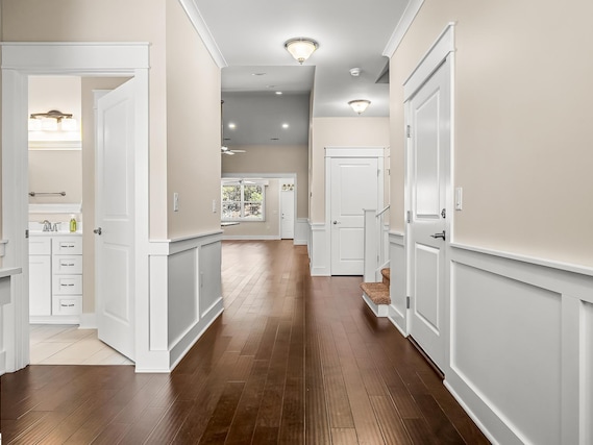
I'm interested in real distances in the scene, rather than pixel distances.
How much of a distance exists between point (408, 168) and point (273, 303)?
7.16 feet

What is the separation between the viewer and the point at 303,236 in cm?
1292

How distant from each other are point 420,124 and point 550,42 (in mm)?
1660

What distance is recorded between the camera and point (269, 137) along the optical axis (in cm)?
1196

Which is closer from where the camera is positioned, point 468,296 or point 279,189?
point 468,296

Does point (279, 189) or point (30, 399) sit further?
point (279, 189)

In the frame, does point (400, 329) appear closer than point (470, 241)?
No

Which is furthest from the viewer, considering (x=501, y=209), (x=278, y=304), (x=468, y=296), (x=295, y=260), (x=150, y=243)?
(x=295, y=260)

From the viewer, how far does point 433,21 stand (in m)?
2.70

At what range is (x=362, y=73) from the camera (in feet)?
15.3

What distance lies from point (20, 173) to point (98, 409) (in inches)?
63.5

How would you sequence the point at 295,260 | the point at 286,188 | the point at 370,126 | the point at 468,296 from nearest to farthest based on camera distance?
the point at 468,296, the point at 370,126, the point at 295,260, the point at 286,188

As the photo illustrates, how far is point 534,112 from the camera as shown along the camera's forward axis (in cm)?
150

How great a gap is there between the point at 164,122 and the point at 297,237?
409 inches

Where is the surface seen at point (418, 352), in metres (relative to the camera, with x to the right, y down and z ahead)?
(0.89, 0.95, 2.96)

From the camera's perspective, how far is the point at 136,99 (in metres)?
2.67

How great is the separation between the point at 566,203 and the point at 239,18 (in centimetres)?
290

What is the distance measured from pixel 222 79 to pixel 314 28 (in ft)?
9.90

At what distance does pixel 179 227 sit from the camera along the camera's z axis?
291 centimetres

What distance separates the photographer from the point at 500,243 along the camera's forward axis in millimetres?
1759

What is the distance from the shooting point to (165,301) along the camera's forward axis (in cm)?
265

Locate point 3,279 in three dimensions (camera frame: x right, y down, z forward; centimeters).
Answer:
(-91, 18, 126)

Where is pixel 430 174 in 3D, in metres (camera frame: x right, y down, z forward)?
(0.93, -0.33, 2.79)
